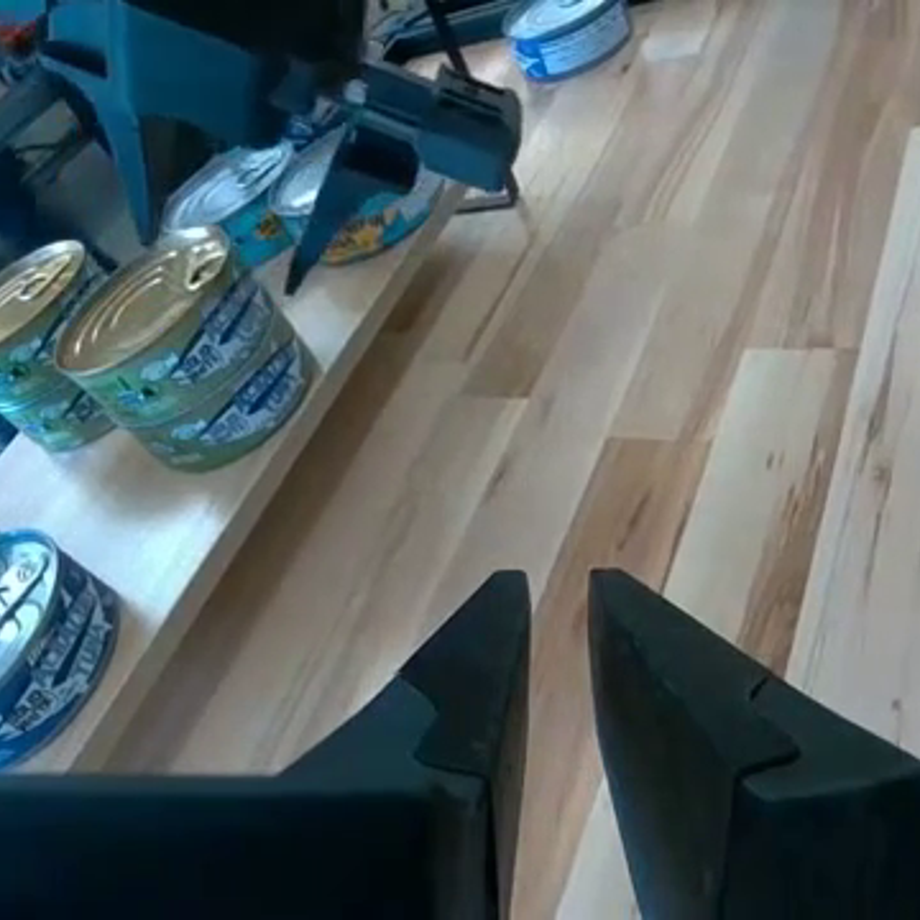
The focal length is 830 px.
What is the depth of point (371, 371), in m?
0.430
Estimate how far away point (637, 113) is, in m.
0.491
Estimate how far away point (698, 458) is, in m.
0.310
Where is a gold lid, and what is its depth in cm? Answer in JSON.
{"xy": [29, 284], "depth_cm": 40.0}
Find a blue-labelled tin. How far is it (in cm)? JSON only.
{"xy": [550, 42], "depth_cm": 54.6}
